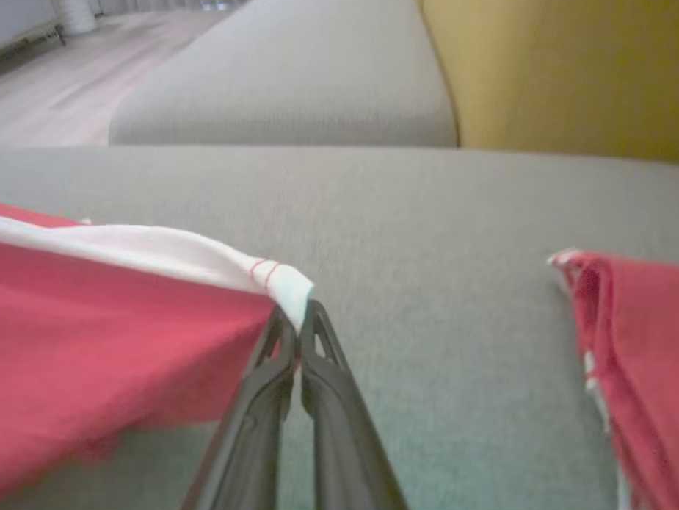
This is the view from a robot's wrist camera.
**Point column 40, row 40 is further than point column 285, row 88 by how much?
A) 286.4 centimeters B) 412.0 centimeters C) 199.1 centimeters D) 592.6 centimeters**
C

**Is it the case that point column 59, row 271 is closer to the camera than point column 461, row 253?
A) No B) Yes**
B

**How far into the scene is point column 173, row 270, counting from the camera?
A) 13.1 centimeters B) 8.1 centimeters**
A

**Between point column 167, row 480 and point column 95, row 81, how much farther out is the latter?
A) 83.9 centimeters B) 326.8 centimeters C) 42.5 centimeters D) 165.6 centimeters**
D

